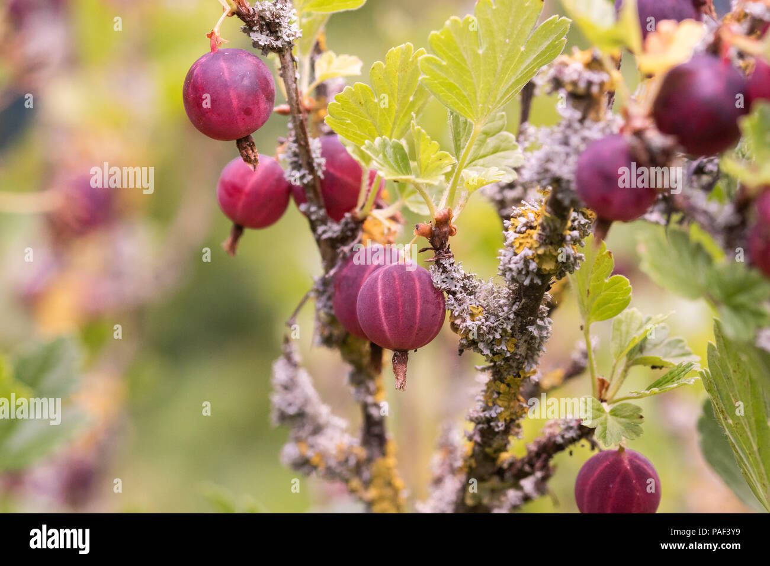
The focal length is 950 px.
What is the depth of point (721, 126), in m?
0.138
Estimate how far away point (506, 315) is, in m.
0.173
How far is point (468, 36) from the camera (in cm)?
15.9
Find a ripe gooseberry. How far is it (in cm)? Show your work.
Location: (400, 311)
Edges: (399, 263), (402, 388)
Apparent size = sqrt((402 - 399)**2 + (388 - 263)**2) = 125 px
Actual size ~ 2.2 cm
Distance from the camera = focal length * actual size / apparent size = 950 * 2.2 / 125 = 16.7 cm
